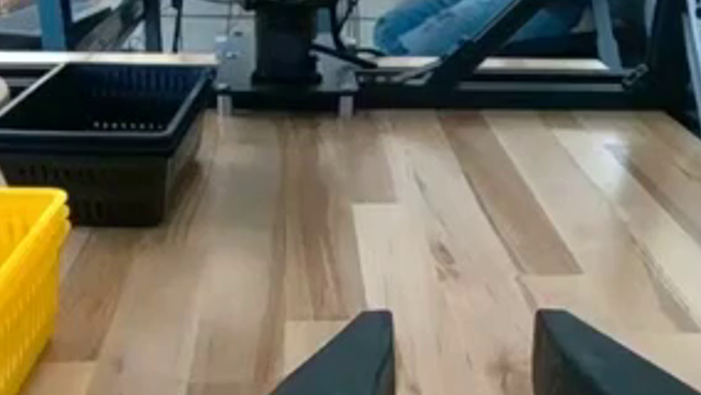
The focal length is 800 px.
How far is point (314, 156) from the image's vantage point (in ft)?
2.055

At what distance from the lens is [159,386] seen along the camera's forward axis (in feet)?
1.210

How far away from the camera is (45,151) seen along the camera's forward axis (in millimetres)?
492

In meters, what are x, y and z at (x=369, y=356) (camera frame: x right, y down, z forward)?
(0.002, 0.018, 0.089)

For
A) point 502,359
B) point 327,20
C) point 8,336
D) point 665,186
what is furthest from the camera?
point 327,20

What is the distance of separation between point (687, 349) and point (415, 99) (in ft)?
1.279

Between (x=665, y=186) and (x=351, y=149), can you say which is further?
(x=351, y=149)

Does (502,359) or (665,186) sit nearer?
(502,359)

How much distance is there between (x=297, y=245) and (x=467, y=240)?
107 mm

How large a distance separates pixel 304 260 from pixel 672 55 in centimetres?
45.8

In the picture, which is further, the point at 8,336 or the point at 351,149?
the point at 351,149

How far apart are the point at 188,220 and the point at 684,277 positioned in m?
0.311

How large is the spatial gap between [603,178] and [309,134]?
0.240 meters

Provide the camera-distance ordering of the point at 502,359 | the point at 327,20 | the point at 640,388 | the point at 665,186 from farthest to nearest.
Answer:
the point at 327,20
the point at 665,186
the point at 502,359
the point at 640,388

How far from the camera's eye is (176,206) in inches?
21.33

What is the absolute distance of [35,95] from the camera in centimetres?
55.8

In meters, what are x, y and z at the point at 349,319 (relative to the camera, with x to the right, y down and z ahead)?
(0.000, 0.065, 0.422)

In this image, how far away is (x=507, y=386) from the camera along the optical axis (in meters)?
0.370

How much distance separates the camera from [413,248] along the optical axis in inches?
19.41

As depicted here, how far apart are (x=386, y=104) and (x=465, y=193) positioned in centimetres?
19.2

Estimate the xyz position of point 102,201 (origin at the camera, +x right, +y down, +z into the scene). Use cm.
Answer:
(-15.3, 0.3, 50.6)

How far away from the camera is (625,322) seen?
16.61 inches

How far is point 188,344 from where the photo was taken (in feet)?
1.311
